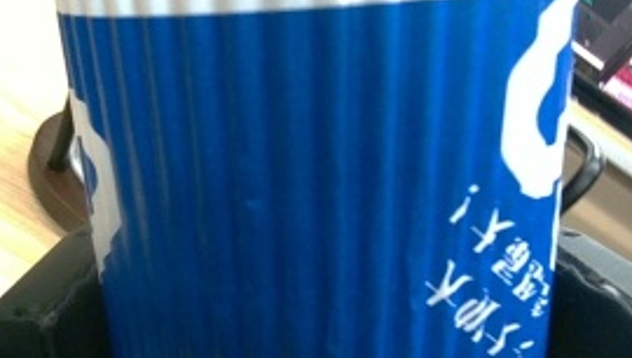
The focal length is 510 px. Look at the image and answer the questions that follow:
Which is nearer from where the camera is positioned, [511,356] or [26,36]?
[511,356]

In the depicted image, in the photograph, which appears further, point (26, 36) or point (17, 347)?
point (26, 36)

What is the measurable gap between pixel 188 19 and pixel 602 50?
1.96 metres

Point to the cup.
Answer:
[310, 221]

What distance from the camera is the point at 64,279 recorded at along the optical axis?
2.67 inches

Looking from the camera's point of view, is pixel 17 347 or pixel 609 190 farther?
pixel 609 190

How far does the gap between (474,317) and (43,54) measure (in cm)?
30.3

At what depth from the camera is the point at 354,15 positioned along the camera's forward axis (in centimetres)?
4.3

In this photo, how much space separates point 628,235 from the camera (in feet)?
5.06

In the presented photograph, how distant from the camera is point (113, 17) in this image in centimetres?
4.8

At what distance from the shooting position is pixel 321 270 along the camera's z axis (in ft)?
0.16

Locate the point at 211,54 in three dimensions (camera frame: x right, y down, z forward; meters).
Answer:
(-0.009, -0.011, 0.045)

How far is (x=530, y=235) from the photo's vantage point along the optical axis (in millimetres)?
58

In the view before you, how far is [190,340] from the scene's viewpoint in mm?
55

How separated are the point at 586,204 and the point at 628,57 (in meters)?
0.53

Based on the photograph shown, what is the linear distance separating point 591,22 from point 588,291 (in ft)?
6.25

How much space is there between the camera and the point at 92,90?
53 mm

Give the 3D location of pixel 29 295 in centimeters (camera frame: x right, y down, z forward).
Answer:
(-3.8, 1.5, 6.3)
